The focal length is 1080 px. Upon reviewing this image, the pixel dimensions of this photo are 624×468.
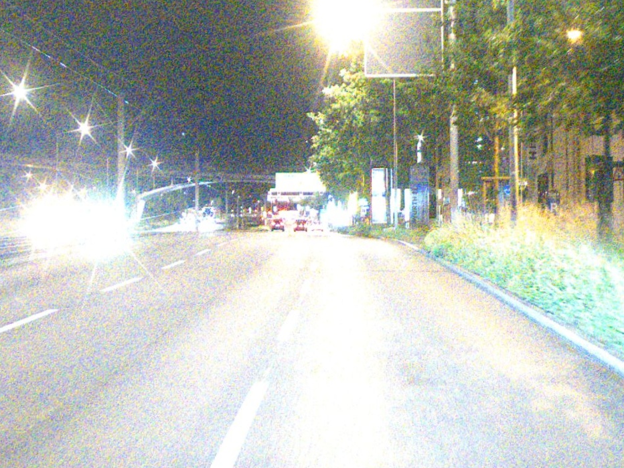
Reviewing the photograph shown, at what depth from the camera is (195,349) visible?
447 inches

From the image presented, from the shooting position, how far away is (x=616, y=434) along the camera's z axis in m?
7.15

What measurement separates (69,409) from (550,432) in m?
3.48

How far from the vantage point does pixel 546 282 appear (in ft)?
47.3

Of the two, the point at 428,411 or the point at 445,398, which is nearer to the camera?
the point at 428,411

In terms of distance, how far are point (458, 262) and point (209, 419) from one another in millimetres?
17183

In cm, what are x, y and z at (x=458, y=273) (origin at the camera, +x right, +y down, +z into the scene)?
(320, 82, 2353)

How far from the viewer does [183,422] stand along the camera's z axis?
756 centimetres

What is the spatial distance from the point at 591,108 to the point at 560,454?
10.6m

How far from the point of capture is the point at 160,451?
6808mm

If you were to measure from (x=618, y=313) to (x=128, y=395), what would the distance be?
5076 millimetres

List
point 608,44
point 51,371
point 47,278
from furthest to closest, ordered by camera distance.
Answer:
1. point 47,278
2. point 608,44
3. point 51,371

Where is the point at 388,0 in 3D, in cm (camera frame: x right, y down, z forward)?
(232, -677, 3254)

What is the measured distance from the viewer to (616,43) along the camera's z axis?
14.8m

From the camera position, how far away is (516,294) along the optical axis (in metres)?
16.5

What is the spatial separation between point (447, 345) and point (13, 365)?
4434 millimetres

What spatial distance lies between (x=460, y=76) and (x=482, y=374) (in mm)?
18682

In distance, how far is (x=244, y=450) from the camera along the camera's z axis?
22.2 ft

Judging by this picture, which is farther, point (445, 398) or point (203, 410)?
point (445, 398)

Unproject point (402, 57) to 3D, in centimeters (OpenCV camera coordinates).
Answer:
(273, -508, 3254)

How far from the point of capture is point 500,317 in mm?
14645

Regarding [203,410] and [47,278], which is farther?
[47,278]

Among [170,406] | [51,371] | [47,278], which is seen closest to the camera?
[170,406]
